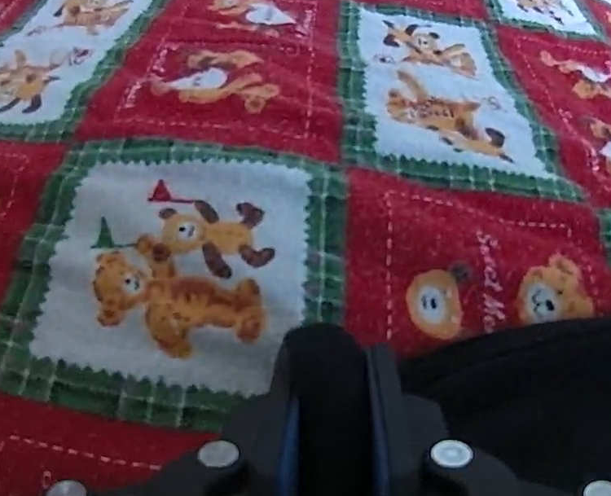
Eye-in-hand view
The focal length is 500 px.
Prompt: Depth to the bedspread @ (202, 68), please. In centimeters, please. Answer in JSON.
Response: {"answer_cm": 20.0}

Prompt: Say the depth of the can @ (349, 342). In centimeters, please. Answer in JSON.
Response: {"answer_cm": null}

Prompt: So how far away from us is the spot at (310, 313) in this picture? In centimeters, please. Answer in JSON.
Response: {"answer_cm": 12.7}

